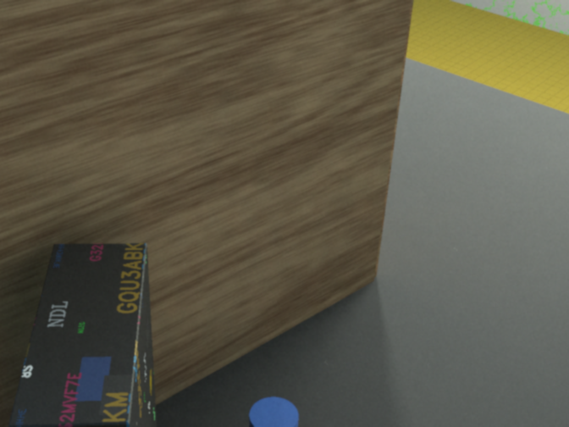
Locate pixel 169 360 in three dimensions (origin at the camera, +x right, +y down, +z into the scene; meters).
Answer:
(-0.094, 0.120, 0.699)

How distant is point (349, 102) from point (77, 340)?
0.328 meters

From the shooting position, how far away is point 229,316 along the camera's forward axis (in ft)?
2.383

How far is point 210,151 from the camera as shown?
24.47 inches

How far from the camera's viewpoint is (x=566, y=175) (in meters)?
1.057

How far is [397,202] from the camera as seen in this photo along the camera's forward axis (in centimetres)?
98.9

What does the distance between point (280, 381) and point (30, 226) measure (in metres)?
0.289

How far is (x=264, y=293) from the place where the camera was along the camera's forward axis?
2.448ft

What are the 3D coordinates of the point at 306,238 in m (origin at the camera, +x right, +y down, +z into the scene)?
(0.019, 0.022, 0.751)

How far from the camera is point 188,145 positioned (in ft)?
1.981

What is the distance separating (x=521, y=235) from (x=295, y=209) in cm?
33.8

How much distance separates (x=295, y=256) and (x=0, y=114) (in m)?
0.326

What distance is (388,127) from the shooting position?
760mm

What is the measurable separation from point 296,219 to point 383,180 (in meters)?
0.109

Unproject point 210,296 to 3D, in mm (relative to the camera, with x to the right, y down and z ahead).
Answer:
(-60, 67, 697)

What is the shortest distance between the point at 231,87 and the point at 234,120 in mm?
28

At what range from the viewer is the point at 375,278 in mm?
868

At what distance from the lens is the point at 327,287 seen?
811 millimetres
